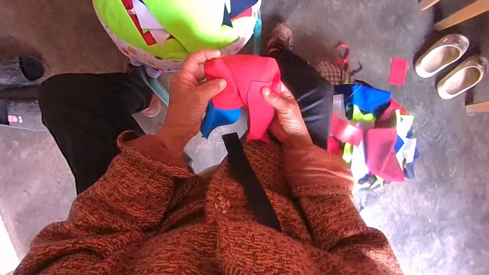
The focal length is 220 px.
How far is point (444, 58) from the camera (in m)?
0.81
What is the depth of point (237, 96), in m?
0.33
